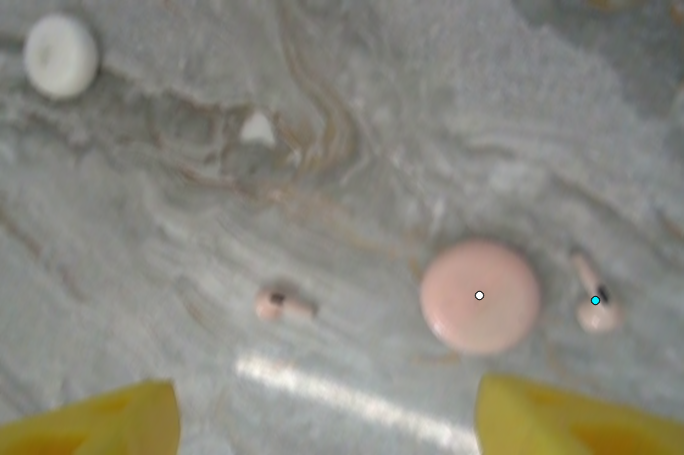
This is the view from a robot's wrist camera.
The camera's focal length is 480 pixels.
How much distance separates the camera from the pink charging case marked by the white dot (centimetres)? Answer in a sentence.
The pink charging case marked by the white dot sits about 19.9 cm away.
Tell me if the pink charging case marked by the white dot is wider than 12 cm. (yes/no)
No.
